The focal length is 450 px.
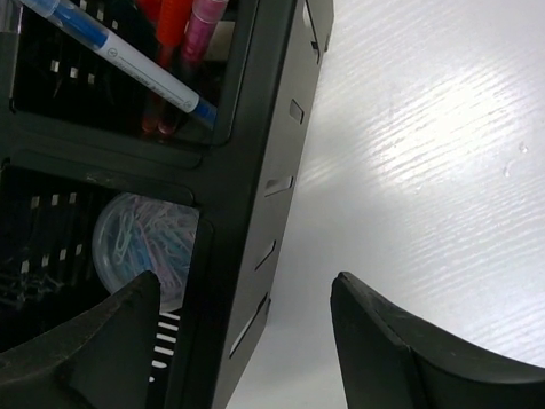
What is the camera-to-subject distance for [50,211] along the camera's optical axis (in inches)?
7.29

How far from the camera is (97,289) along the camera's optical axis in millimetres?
237

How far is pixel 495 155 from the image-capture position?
0.25 metres

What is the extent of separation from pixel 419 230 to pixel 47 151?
19.6cm

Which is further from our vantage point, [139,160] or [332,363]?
[332,363]

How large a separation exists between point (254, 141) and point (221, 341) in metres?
0.07

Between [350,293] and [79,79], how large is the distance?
0.456ft

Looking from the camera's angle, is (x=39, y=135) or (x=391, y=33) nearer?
(x=39, y=135)

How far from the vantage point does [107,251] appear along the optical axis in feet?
0.68

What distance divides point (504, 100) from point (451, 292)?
109mm

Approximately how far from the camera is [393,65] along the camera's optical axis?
0.833ft

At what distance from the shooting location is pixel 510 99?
0.25m

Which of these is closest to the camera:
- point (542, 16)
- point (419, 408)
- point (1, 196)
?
point (419, 408)

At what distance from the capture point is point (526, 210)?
25.0 cm

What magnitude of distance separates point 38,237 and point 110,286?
4.1 cm

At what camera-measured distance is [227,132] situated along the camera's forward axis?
13.8 cm

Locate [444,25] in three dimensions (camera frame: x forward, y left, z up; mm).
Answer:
(248, -93, 97)

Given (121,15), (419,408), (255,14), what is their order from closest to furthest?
(419,408)
(255,14)
(121,15)

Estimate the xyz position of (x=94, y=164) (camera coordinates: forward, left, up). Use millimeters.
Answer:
(146, 59, 13)

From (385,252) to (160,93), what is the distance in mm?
154

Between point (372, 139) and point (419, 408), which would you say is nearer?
point (419, 408)

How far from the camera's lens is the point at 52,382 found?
6.7cm

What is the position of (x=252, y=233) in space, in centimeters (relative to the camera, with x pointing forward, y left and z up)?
(14.9, 0.7, -1.0)
